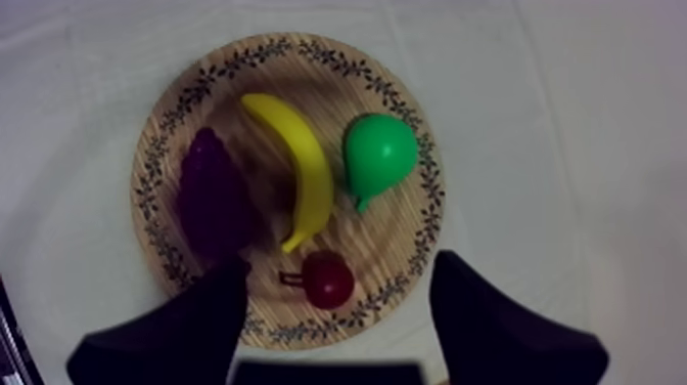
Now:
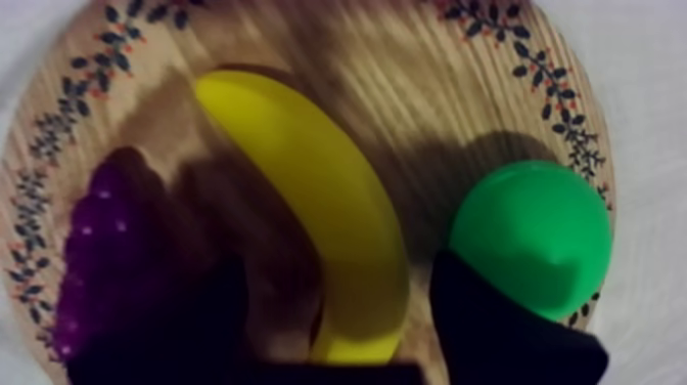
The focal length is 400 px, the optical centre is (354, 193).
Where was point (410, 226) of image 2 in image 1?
[330, 156]
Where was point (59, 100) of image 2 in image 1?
[177, 105]
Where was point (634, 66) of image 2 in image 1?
[435, 77]
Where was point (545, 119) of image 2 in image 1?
[385, 105]
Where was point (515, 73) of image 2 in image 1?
[367, 88]
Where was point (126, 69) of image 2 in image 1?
[209, 94]
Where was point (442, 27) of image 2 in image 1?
[332, 73]
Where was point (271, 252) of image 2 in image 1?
[271, 171]
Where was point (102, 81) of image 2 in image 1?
[198, 98]
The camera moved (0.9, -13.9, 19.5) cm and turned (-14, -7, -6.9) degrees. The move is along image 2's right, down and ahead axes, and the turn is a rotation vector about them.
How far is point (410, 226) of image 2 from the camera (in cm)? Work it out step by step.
Match in image 1: (330, 156)
Lens distortion: small
Corrected for the turn = (330, 156) rotated by (14, 7, 6.9) degrees = (390, 53)
Shift in y = 53 - 226 = -173 px
Pixels from centre = 53 - 193 = -140 px
Depth = (focal length * move down - pixels from centre * move ahead) / shift = (400 * (-13.9) - (-140) * 19.5) / (-173) = (-5560 - (-2730)) / (-173) = -2830 / (-173) = 16.4 cm
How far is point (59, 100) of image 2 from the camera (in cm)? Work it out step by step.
Match in image 1: (177, 105)
Lens distortion: too large to triangulate
Depth by eye: about 12.1 cm
